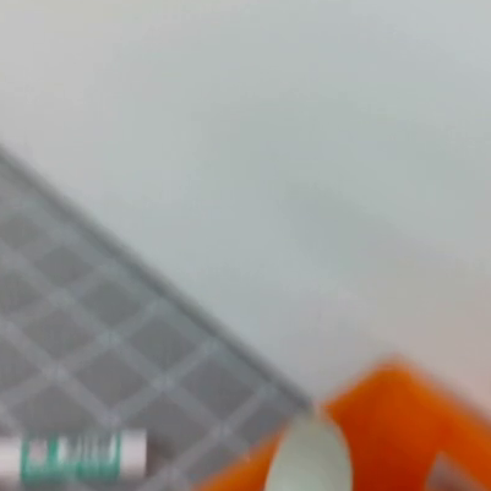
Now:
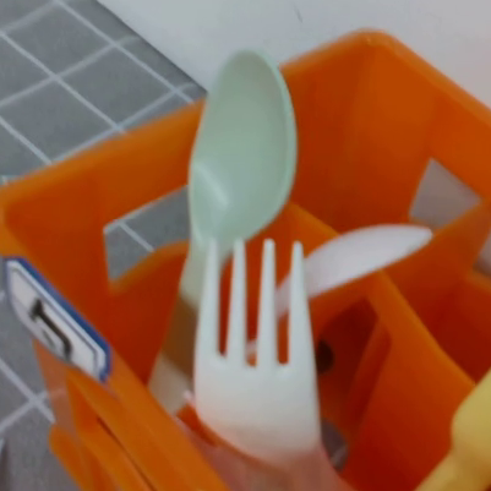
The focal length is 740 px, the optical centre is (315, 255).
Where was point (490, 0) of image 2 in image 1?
[473, 327]
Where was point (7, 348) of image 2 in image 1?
out of view
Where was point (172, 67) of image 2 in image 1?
[205, 331]
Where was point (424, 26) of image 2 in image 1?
[421, 334]
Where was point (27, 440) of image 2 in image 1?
out of view
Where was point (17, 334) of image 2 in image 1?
out of view
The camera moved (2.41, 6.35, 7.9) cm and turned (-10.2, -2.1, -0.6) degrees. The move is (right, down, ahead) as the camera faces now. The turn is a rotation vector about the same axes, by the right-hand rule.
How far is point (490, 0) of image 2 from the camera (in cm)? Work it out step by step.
In image 1: (473, 327)
Lens distortion: small
Corrected for the turn = (473, 327) rotated by (10.2, 2.1, 0.6) degrees = (501, 197)
Shift in y = 197 - 0 = 197 px
Pixels from centre = 197 - 255 = -58 px
Depth = (focal length * move down - pixels from centre * move ahead) / shift = (740 * 6.35 - (-58) * 7.9) / 197 = (4699 - (-458.2)) / 197 = 5157.2 / 197 = 26.2 cm
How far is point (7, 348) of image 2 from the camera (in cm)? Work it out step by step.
In image 1: out of view, so can't triangulate
Estimated depth: about 28.8 cm
